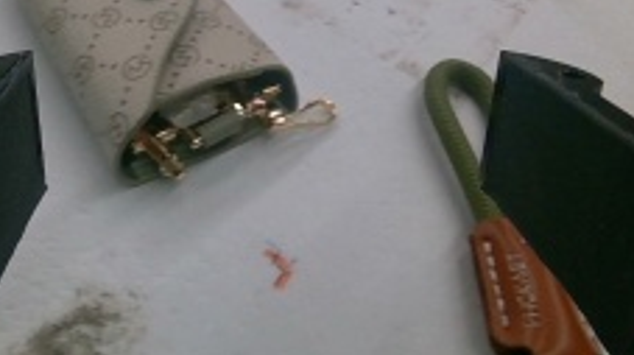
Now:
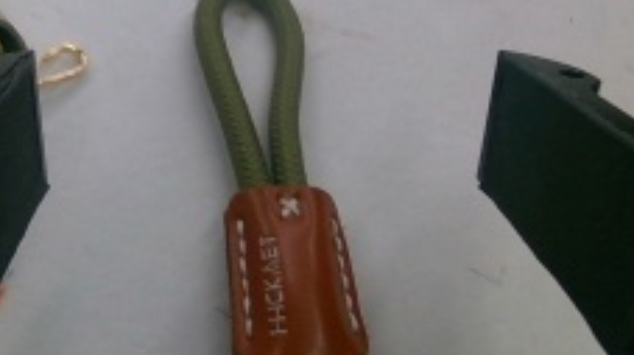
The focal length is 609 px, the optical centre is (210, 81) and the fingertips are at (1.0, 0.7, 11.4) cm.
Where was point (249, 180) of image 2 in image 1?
[488, 213]
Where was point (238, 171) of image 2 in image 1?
[475, 208]
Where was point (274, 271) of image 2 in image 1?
[522, 279]
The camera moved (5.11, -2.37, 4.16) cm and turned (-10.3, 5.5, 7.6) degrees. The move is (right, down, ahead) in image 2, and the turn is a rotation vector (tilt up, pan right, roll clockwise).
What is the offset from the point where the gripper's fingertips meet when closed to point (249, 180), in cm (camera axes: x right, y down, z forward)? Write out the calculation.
Match in image 1: (488, 213)
Lens distortion: small
With the camera's turn undone = (488, 213) rotated by (10.3, -5.5, -7.6) degrees = (423, 67)
Disparity in x = 423 - 249 = 174 px
Pixels from centre = 423 - 210 = 213 px
Depth = (focal length * move right - pixels from centre * move ahead) / disparity = (609 * 5.11 - 213 * 4.16) / 174 = (3111.99 - 886.08) / 174 = 2225.91 / 174 = 12.8 cm
Right of the camera = (x - centre x) * depth / focal length = (249 - 210) * 12.8 / 609 = 0.8 cm
Down from the camera = (y - centre y) * depth / focal length = (180 - 81) * 12.8 / 609 = 2.1 cm
Offset = (right, down, depth) - fingertips = (0.8, 2.1, 12.8) - (1.0, 0.7, 11.4) = (-0.2, 1.4, 1.4) cm
Is that point where the fingertips would close? maybe
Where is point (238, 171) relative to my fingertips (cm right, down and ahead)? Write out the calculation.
Match in image 1: (475, 208)
Lens distortion: small
With the camera's turn undone = (475, 208) rotated by (10.3, -5.5, -7.6) degrees = (411, 64)
Disparity in x = 411 - 238 = 173 px
Pixels from centre = 411 - 210 = 201 px
Depth = (focal length * move right - pixels from centre * move ahead) / disparity = (609 * 5.11 - 201 * 4.16) / 173 = (3111.99 - 836.16) / 173 = 2275.83 / 173 = 13.2 cm
Right of the camera = (x - centre x) * depth / focal length = (238 - 210) * 13.2 / 609 = 0.6 cm
Down from the camera = (y - centre y) * depth / focal length = (171 - 81) * 13.2 / 609 = 2.0 cm
Offset = (right, down, depth) - fingertips = (0.6, 2.0, 13.2) - (1.0, 0.7, 11.4) = (-0.4, 1.3, 1.8) cm
Is that point where the fingertips would close? maybe
